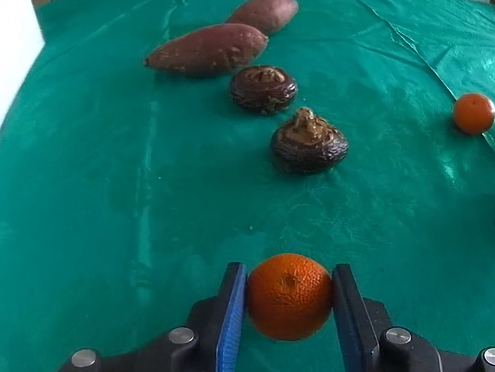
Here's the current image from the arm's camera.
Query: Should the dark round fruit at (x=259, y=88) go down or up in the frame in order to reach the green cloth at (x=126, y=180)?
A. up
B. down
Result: B
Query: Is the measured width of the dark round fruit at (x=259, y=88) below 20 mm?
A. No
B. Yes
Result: A
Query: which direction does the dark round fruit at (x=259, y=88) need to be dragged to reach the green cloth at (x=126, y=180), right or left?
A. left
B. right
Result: A
